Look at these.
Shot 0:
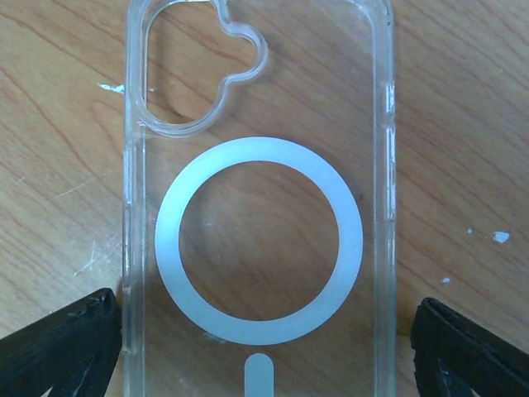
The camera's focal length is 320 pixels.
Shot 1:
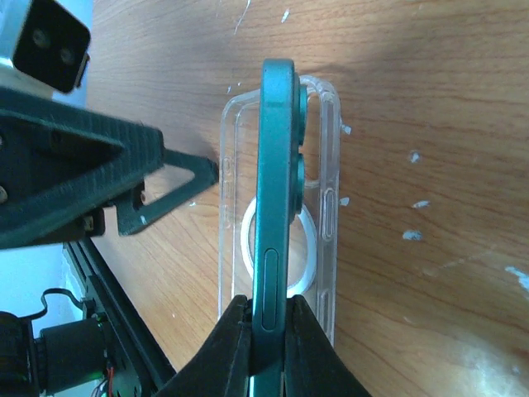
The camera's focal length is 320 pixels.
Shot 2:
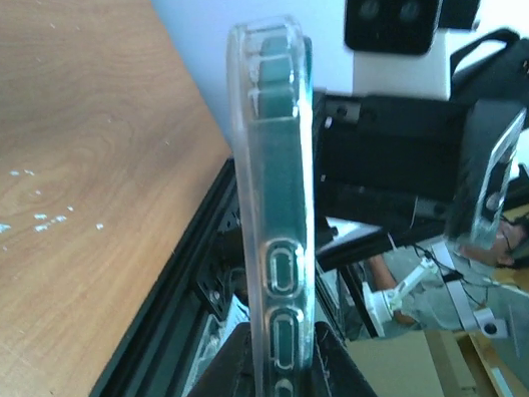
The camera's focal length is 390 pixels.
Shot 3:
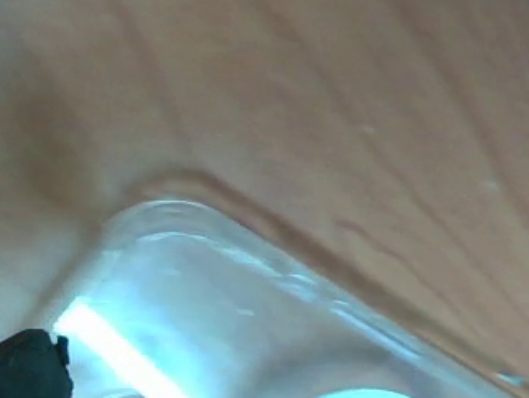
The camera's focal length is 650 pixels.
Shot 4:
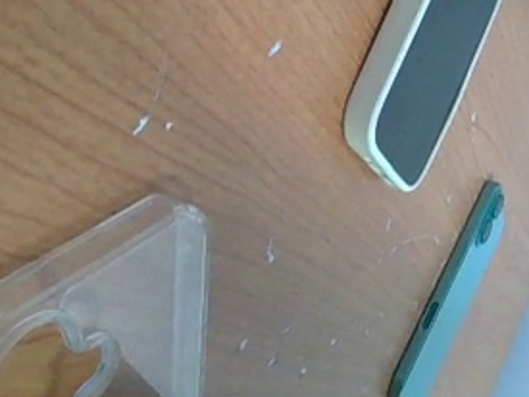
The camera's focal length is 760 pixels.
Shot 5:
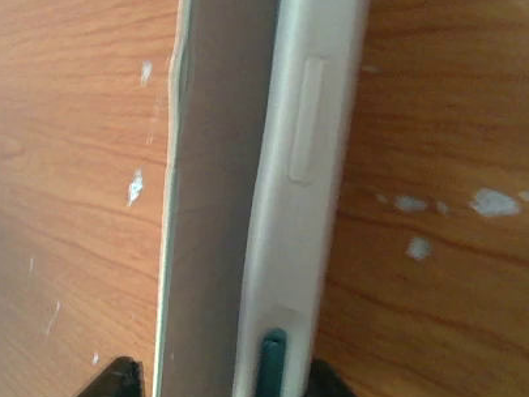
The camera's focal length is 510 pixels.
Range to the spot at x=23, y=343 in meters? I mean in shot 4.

0.147

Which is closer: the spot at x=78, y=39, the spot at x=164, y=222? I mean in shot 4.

spot at x=78, y=39

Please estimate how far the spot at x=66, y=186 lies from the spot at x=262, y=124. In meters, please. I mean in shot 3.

0.037

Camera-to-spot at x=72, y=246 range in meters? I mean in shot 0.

0.098

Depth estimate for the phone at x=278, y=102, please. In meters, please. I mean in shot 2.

0.053

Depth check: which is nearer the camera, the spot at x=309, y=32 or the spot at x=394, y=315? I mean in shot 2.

spot at x=309, y=32

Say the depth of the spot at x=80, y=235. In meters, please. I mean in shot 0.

0.098

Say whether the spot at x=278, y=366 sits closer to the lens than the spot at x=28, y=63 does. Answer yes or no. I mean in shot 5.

yes

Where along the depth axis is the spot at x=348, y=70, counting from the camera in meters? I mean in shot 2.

0.714

